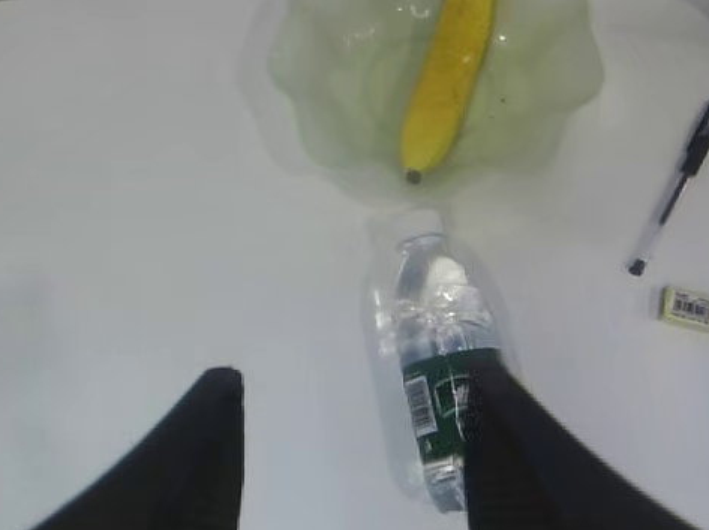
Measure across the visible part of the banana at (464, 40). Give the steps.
Physical span ≈ 4.0 cm
Endpoints: (433, 32), (487, 47)
Span in the image = √((487 - 433)² + (47 - 32)²) = 56 px
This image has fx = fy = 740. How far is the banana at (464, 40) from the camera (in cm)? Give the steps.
Distance from the camera = focal length · physical span / span in the image = 740 · 4.0 / 56 = 52.9 cm
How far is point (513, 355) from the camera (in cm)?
47.1
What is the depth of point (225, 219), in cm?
51.1
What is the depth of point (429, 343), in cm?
42.3
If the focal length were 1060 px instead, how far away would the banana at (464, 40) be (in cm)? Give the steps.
Distance from the camera = focal length · physical span / span in the image = 1060 · 4.0 / 56 = 75.7 cm
